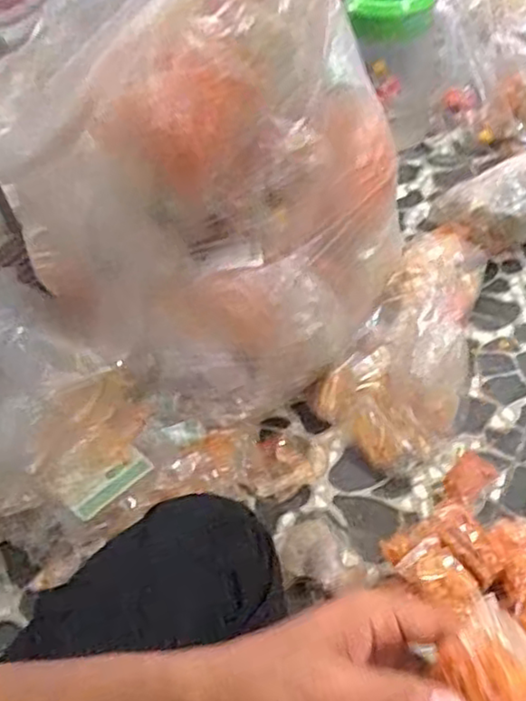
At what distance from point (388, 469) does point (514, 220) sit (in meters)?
0.469

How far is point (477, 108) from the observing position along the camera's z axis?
132.4 cm

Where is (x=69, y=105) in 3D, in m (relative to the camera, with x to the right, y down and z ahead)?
(-0.176, -0.229, 0.694)

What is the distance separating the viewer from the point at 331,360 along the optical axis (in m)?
0.846

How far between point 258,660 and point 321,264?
55.3 centimetres

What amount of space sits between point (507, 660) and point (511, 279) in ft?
2.761

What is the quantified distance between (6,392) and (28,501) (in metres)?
0.130

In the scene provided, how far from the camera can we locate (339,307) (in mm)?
834

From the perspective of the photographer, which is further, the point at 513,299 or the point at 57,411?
the point at 513,299

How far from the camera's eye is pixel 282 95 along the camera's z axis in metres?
0.671

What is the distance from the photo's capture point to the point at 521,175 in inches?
41.34

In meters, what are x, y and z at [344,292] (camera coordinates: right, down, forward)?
(0.107, -0.070, 0.850)

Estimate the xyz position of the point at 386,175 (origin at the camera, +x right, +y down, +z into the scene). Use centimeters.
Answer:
(15.4, -20.9, 82.1)

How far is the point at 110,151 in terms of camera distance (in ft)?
2.293

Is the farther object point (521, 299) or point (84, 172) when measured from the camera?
point (521, 299)

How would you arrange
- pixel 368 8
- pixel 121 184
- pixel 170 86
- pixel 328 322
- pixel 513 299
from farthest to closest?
pixel 368 8 > pixel 513 299 > pixel 328 322 > pixel 121 184 > pixel 170 86

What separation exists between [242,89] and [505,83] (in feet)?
2.725

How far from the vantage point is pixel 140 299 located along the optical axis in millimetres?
850

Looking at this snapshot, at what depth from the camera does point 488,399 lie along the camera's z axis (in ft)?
2.855

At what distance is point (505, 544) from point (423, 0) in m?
0.978

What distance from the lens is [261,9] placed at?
2.085ft

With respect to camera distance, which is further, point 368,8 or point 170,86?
point 368,8

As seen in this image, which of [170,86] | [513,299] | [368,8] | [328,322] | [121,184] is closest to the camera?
[170,86]
